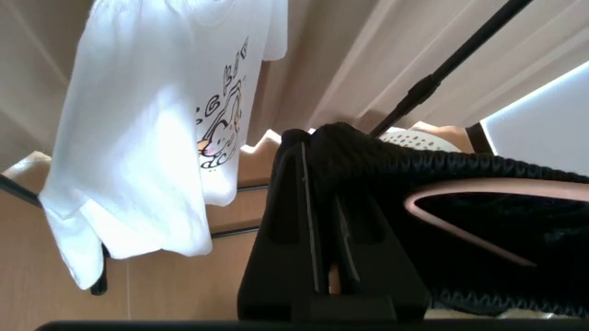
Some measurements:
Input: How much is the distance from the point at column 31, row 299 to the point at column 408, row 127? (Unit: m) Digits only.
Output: 1.642
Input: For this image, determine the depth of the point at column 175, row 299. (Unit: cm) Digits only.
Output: 106.5
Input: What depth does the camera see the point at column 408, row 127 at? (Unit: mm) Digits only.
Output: 1474
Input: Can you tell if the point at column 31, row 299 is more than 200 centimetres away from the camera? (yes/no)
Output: No.
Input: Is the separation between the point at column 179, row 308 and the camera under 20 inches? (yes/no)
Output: No.
